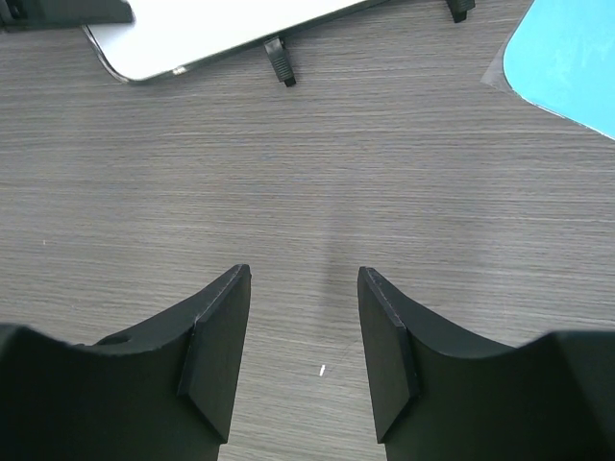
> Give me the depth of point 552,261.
From the lens, point 552,261 is about 0.260m away.
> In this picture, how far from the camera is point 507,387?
From the lens, point 507,387 is about 0.045m away.
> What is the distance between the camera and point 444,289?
The camera depth at point 444,289 is 0.273m.
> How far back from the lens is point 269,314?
The distance between the lens and point 269,314 is 0.297m.
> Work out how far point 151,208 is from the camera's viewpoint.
Point 151,208 lies at roughly 0.331m from the camera.
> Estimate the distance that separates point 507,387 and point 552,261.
distance from point 507,387 to point 552,261 is roughly 0.261m
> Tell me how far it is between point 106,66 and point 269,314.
Point 269,314 lies at a distance from point 106,66 of about 0.236m.
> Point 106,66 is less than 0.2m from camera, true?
no
